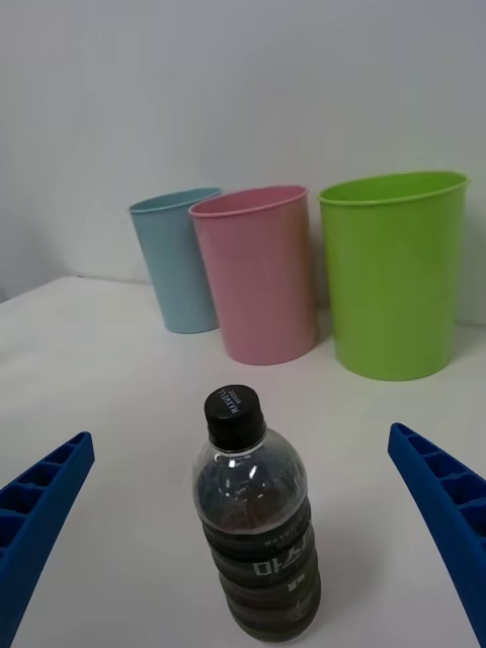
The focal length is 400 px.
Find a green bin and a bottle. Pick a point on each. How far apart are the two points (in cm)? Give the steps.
Green bin: at (397, 272), depth ≈ 42.7 cm
Bottle: at (256, 525), depth ≈ 21.2 cm
Offset across the image ≈ 23.0 cm
Depth offset = 42.7 − 21.2 = 21.5 cm
Total distance = √(offset across the image² + depth offset²) = √(23.0² + 21.5²) = 31.5 cm
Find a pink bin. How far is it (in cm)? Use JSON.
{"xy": [264, 272], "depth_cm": 51.4}
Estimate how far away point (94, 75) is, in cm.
76.2
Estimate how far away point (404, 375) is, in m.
0.484
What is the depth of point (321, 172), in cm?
59.4
